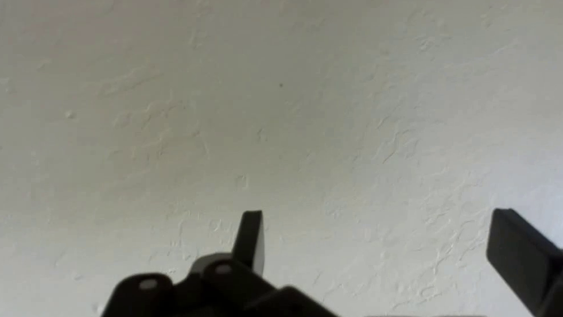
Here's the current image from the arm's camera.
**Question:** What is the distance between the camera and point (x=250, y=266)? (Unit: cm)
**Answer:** 12.7 cm.

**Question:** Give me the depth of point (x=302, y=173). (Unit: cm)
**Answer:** 37.6 cm.

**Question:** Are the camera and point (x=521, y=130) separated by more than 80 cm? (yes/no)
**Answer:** No.

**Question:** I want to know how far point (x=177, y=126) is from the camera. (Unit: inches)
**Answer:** 13.9 in.

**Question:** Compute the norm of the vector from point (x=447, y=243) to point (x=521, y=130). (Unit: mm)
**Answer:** 134 mm.

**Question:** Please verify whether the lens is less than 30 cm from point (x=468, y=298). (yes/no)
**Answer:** No.

